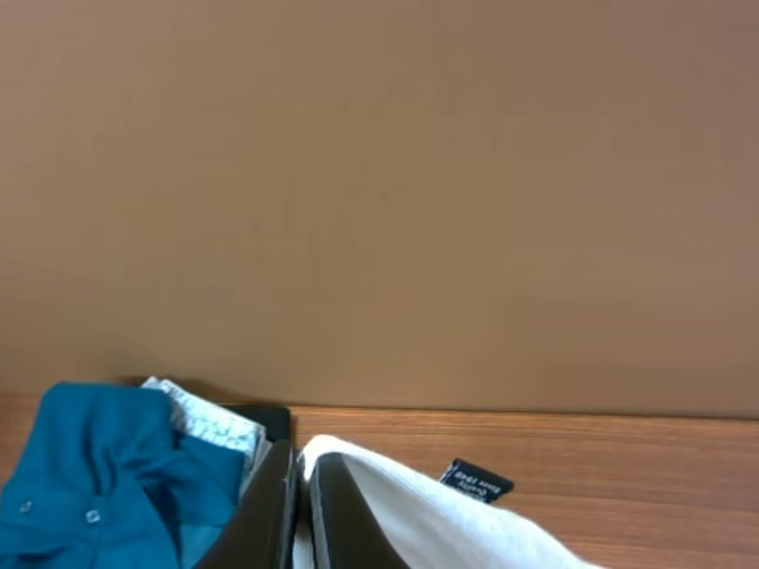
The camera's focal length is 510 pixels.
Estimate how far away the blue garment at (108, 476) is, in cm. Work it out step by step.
True span ≈ 21.8 cm
Edges: (13, 476), (241, 476)
Span in the image = 241 - 13 = 228 px
Distance = focal length · true span / span in the image = 510 · 21.8 / 228 = 48.8 cm
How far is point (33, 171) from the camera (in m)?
0.43
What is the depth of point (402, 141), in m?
0.37
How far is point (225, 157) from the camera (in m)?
0.40
